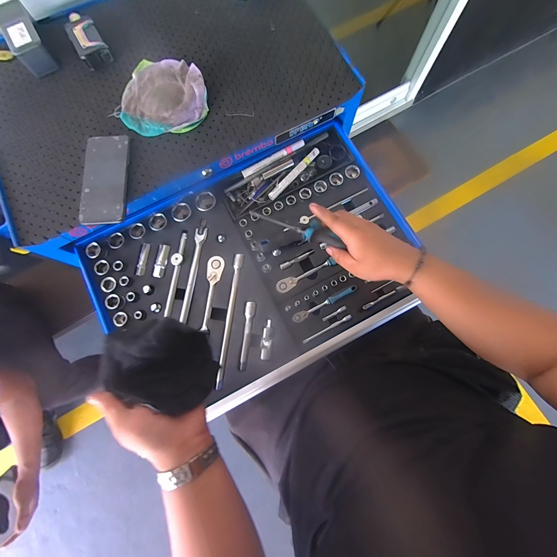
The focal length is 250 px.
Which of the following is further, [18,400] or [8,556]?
[8,556]

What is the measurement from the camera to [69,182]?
445 millimetres

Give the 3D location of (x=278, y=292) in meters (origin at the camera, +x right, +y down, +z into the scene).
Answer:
(0.000, 0.027, 0.480)

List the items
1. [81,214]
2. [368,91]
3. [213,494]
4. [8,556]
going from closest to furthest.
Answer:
[213,494] → [81,214] → [8,556] → [368,91]

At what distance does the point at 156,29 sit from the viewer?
0.508 m

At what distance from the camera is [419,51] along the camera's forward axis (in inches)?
52.69

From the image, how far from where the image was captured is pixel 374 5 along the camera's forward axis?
1.516 m

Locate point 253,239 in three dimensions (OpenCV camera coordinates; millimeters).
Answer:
(-49, -75, 494)

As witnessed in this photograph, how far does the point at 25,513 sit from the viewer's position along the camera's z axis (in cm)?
69.5

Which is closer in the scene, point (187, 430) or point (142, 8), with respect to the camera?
point (187, 430)

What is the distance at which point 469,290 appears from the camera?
1.134 feet

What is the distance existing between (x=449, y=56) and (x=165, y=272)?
1817 millimetres

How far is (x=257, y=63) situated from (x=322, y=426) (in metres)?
0.662

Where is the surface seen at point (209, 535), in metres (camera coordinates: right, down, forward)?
(-0.075, 0.282, 0.279)

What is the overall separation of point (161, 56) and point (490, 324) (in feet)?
2.388

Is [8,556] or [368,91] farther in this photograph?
[368,91]

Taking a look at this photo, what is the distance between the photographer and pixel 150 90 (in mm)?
462

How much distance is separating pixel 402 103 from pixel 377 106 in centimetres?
14.3

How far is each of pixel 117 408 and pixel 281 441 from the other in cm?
27.2

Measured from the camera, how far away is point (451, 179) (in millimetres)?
1848

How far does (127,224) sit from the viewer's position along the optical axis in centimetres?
50.0

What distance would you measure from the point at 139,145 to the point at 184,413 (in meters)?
0.452

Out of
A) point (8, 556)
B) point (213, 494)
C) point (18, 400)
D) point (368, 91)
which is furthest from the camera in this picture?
point (368, 91)
